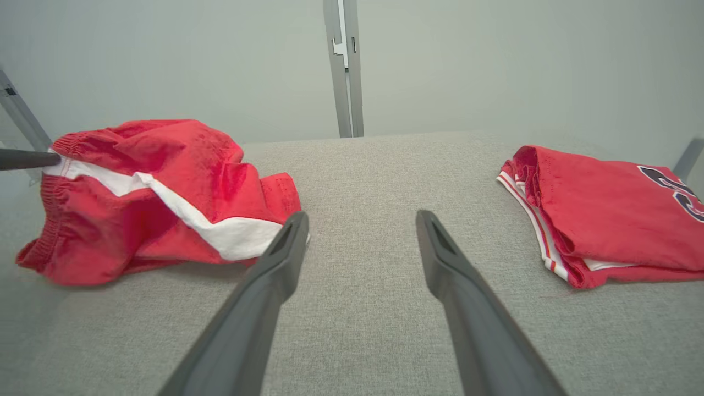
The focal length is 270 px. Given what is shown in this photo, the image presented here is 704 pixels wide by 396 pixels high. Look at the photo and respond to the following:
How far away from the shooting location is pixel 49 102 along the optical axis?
0.79m

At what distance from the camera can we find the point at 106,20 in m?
0.66

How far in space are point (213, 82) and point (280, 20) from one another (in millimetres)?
256

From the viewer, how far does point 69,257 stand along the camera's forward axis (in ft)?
0.81

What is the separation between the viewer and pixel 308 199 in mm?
337

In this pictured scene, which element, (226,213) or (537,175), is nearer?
(226,213)

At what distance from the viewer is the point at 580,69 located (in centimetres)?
67.1

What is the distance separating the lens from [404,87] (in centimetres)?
73.2

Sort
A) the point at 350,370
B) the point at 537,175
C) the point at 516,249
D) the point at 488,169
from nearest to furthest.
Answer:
the point at 350,370 → the point at 516,249 → the point at 537,175 → the point at 488,169

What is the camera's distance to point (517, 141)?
0.45 meters

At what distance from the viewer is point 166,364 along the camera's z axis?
0.21 metres

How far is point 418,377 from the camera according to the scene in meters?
0.19

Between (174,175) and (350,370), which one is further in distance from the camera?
(174,175)

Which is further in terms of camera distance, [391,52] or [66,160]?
[391,52]

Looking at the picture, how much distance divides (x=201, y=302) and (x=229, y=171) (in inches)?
4.77

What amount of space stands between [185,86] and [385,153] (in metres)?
0.66

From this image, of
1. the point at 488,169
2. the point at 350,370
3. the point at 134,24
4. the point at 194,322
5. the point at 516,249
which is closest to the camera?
the point at 350,370

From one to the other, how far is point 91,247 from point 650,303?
49.3 centimetres

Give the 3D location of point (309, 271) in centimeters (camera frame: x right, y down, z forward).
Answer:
(-3.9, 6.9, 25.5)

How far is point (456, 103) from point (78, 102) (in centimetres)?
112.1

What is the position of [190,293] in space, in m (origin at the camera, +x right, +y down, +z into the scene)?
(-0.149, 0.088, 0.248)

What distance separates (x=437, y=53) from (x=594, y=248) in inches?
24.10

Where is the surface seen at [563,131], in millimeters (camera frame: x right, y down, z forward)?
(380, -119, 482)
